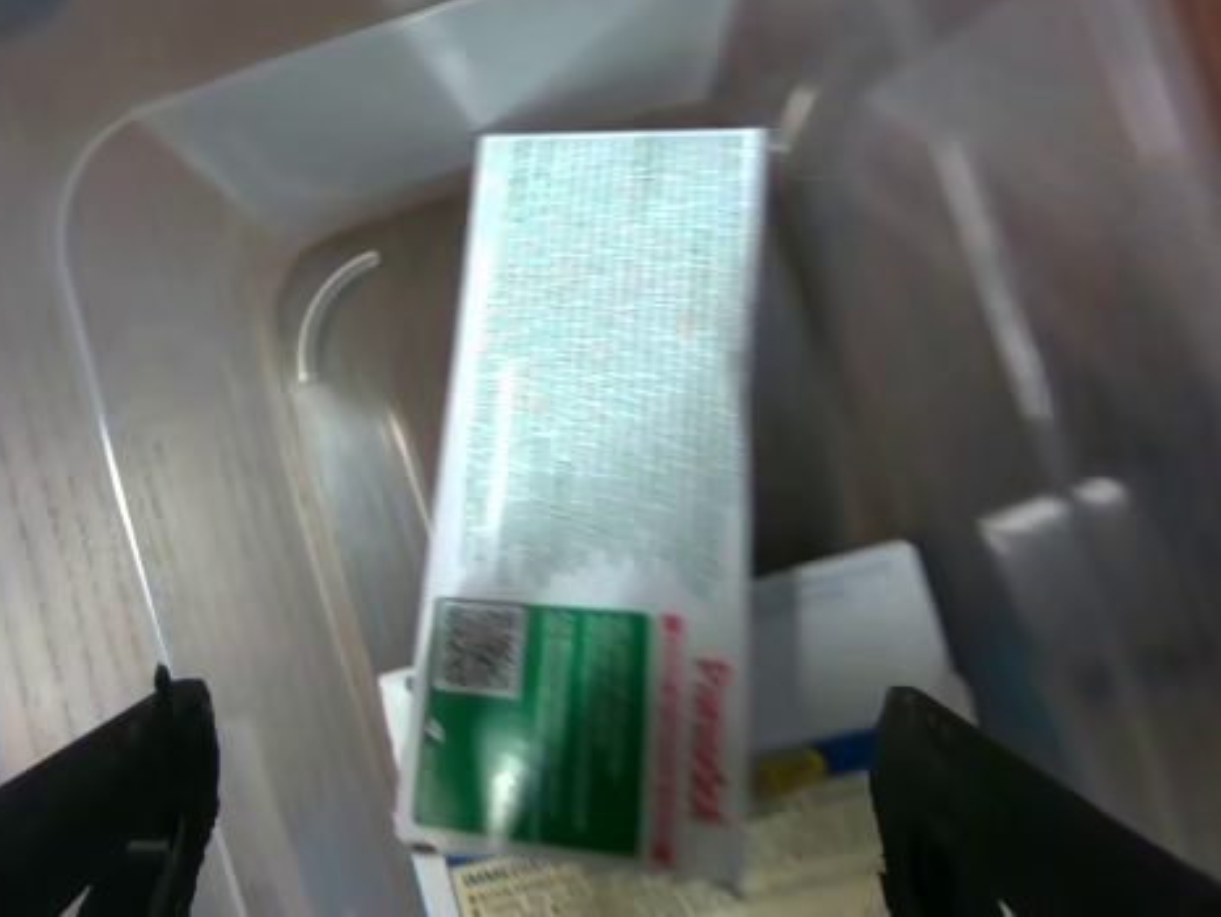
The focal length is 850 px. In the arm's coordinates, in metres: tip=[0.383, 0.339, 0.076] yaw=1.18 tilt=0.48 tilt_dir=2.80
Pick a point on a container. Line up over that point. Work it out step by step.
Container: pixel (134, 161)
Spot straight below the gripper: (548, 686)
Offset right in the picture ≈ -0.092 m
Offset up in the picture ≈ 0.100 m
Picture right, in the arm's axes = (cos(yaw), sin(yaw)) = (cos(1.18), sin(1.18)) = (0.381, 0.925)
Picture up, in the arm's axes = (-sin(yaw), cos(yaw)) = (-0.925, 0.381)
Move = offset right * picture right + offset up * picture up = -0.092 * (0.381, 0.925) + 0.100 * (-0.925, 0.381) = (-0.128, -0.047) m
Goal = tip + move = (0.383, 0.339) + (-0.128, -0.047) = (0.255, 0.292) m
Length of the move = sqrt((-0.128)^2 + (-0.047)^2) = 0.136 m
Lined up before moving (within 0.02 m)? 0.136 >= 0.02, so no
